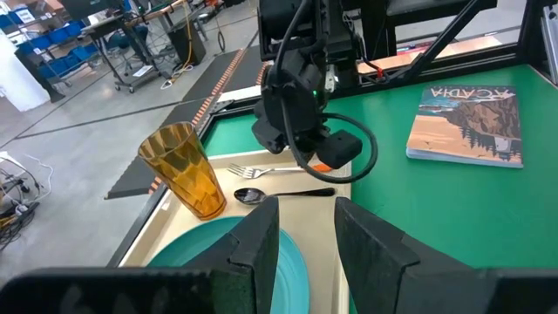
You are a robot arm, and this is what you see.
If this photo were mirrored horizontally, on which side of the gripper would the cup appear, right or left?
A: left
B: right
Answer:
B
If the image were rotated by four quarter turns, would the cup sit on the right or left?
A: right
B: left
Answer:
B
